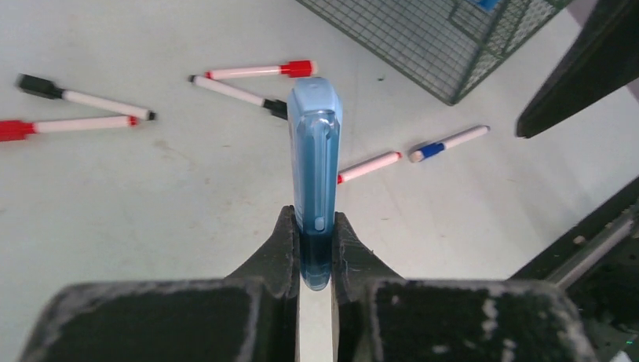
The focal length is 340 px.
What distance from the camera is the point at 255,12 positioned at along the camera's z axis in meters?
0.37

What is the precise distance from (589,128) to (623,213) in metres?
0.11

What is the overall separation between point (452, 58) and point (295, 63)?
20.3 cm

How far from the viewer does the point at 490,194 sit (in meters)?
0.36

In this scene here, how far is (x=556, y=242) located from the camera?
369mm

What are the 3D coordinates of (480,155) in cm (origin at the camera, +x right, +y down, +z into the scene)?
(18.3, -2.8, 37.7)

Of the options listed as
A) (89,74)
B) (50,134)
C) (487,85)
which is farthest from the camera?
(487,85)

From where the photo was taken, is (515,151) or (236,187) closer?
(236,187)

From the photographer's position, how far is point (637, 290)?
12.54 inches

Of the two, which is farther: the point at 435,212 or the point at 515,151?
the point at 515,151

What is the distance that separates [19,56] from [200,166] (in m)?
0.18

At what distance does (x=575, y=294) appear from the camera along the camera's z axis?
344 millimetres

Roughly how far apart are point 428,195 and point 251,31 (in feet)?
0.83

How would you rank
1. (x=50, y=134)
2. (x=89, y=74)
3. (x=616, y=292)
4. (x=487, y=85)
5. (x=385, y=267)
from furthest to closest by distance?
(x=487, y=85) → (x=616, y=292) → (x=89, y=74) → (x=50, y=134) → (x=385, y=267)

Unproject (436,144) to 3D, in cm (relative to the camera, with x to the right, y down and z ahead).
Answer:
(12.5, -3.9, 35.5)

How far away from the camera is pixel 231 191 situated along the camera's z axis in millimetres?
301

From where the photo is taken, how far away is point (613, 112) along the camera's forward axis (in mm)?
454

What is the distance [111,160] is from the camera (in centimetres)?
28.5

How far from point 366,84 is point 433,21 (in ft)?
0.47

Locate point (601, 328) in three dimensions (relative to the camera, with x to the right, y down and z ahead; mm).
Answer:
(286, 150, 334)

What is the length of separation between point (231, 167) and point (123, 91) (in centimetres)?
12.0

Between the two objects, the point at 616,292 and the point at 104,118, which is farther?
the point at 616,292

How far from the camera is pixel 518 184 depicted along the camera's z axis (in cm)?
37.8
